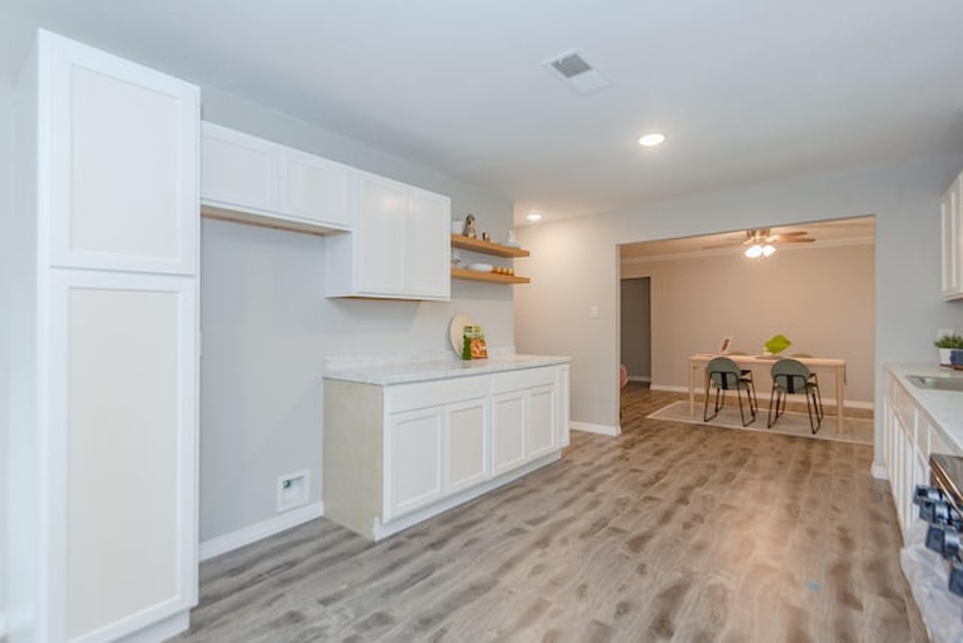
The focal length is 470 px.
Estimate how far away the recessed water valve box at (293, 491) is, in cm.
270.9
